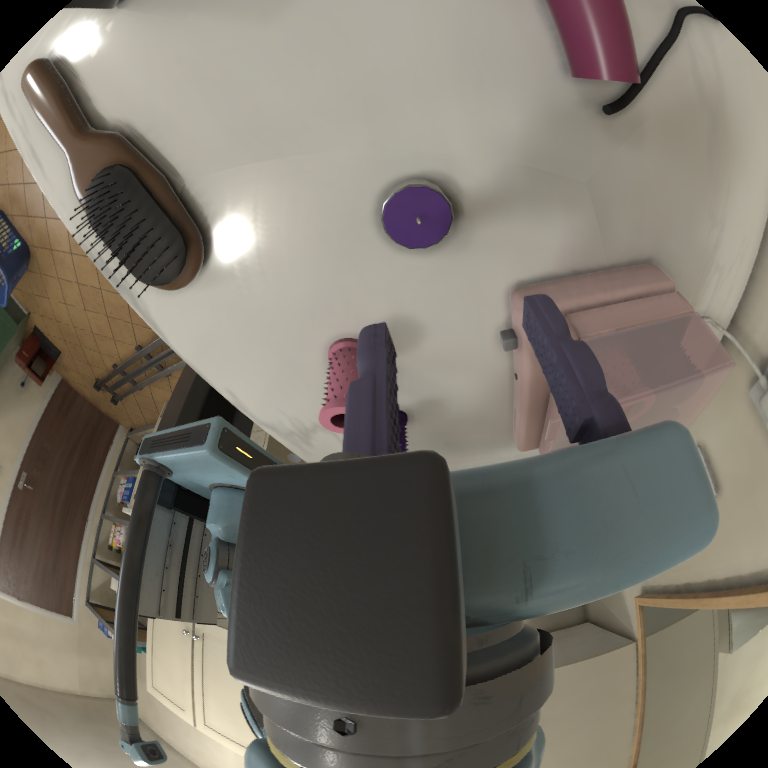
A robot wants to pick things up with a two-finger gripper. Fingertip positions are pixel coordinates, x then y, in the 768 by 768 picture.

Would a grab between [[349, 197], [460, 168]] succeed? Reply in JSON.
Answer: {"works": false, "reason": "slips"}

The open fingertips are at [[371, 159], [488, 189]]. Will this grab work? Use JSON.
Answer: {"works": false, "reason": "slips"}

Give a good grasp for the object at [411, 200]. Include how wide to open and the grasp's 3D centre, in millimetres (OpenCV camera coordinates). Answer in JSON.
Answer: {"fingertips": [[363, 229], [467, 198]], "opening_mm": 59, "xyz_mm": [17, -92, 141]}

